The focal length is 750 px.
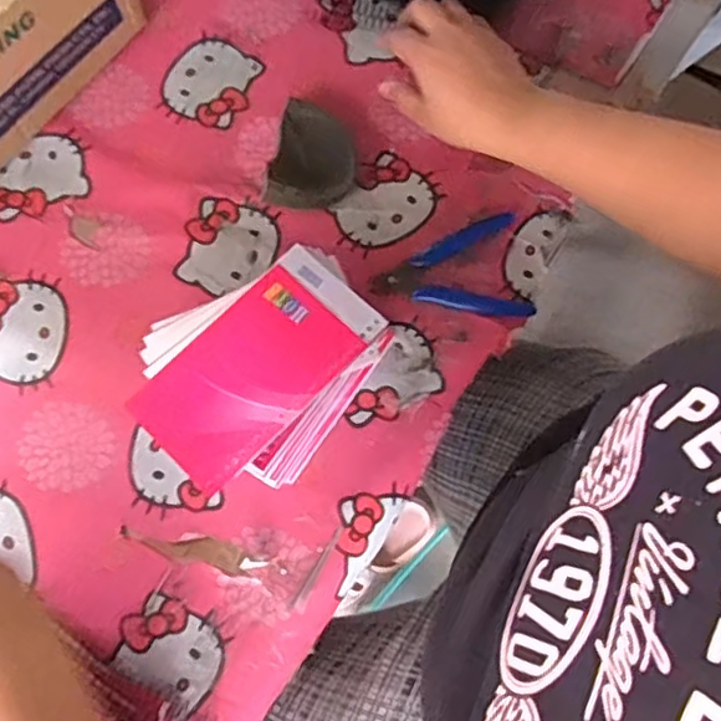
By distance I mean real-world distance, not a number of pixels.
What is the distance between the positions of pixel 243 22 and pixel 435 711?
548mm

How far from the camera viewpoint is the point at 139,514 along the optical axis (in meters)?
0.52

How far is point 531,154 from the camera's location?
1.683ft

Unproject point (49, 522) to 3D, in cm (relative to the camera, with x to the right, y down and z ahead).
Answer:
(-21.6, 11.2, 51.8)

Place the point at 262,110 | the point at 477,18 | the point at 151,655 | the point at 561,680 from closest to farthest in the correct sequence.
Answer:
the point at 561,680, the point at 151,655, the point at 477,18, the point at 262,110

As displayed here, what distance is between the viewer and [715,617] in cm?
23.8

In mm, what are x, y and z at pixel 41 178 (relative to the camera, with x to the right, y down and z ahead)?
(-252, -144, 590)

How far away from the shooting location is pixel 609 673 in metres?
0.26

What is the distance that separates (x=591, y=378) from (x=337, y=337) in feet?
0.78

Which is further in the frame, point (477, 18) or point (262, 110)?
point (262, 110)

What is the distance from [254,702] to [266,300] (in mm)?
263

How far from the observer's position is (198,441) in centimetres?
44.3

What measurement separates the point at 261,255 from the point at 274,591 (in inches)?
9.77

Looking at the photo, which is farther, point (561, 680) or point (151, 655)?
point (151, 655)

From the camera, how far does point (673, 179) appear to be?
1.504 feet

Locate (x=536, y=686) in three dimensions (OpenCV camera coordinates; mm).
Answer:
(64, 120, 275)

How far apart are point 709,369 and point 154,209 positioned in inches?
17.05

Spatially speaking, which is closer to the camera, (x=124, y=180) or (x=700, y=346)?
(x=700, y=346)

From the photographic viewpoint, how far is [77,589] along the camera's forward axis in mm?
503

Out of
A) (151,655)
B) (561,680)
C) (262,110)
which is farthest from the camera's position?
(262,110)

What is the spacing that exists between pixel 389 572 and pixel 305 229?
2.380ft

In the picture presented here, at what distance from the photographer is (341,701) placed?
534 millimetres

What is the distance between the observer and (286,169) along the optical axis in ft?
1.90
